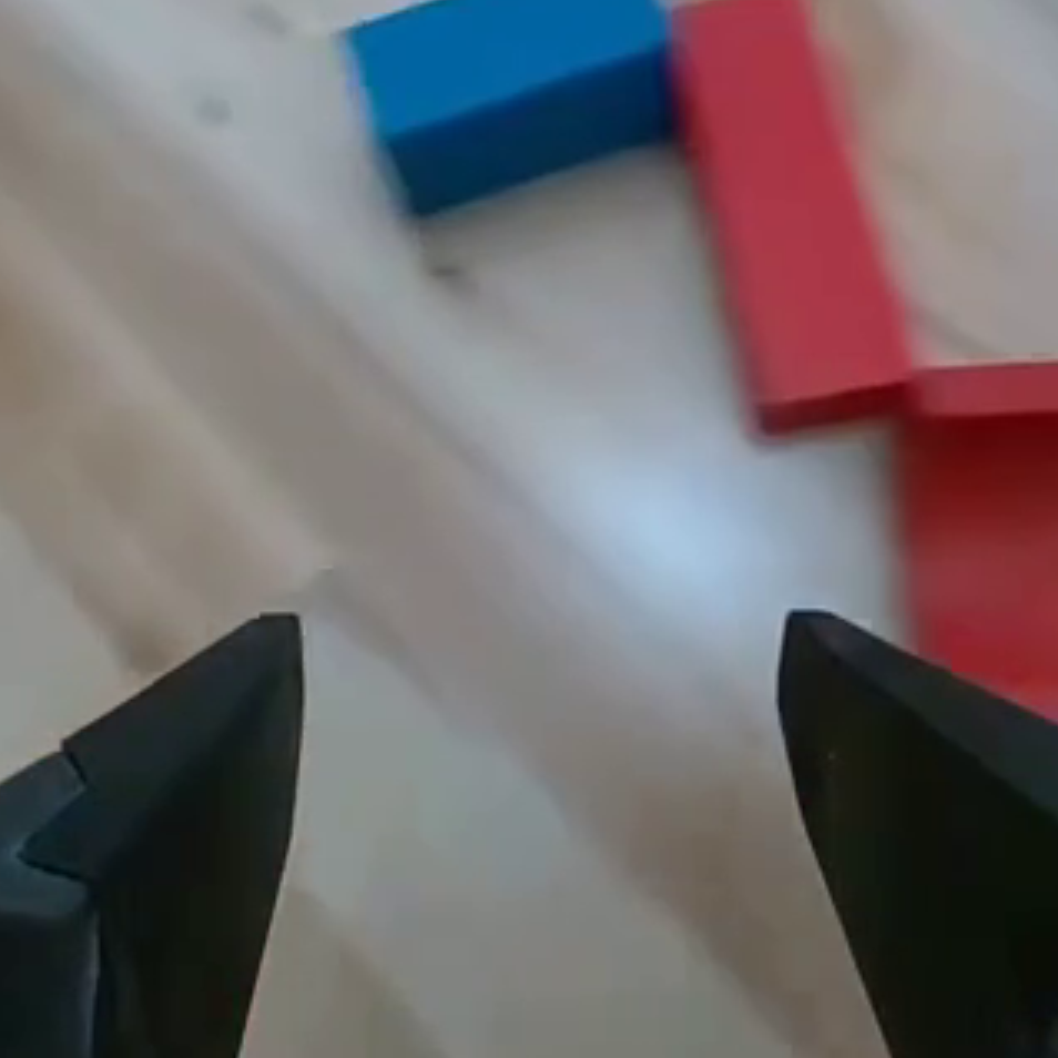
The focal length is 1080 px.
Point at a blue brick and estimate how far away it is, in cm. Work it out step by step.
Position in the image: (517, 64)
Edges: (371, 127), (671, 27)
Size in the image = √((671 - 371)² + (127 - 27)²) = 316 px
True size ≈ 5.9 cm
Distance = focal length · true size / size in the image = 1080 · 5.9 / 316 = 20.2 cm
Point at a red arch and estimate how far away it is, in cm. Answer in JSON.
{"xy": [1009, 530], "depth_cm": 17.7}
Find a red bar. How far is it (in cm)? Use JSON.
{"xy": [786, 197], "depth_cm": 20.2}
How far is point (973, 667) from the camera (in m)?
0.174
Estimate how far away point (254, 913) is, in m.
0.088
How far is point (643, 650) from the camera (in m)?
0.196
